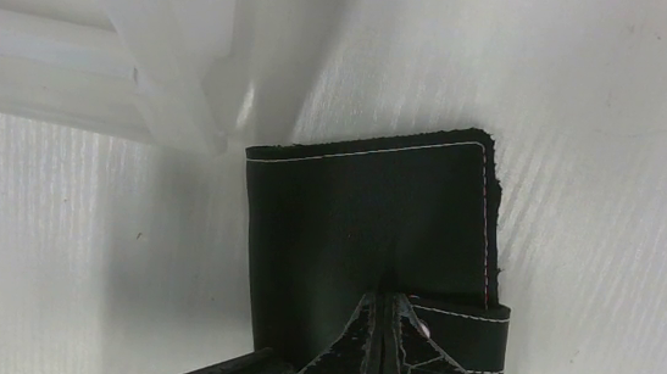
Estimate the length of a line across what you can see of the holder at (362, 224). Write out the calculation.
True size ≈ 7.9 cm
Edge pixels: (250, 270), (496, 261)
Size in pixels = √((496 − 250)² + (270 − 261)²) = 246 px
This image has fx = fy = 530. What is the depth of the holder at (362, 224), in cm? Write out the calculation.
Depth = focal length × true size ÷ size in pixels = 530 × 7.9 ÷ 246 = 17.0 cm
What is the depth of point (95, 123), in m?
0.162
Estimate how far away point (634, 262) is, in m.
0.164
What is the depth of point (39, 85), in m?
0.135
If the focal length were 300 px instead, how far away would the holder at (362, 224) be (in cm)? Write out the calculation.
Depth = focal length × true size ÷ size in pixels = 300 × 7.9 ÷ 246 = 9.6 cm
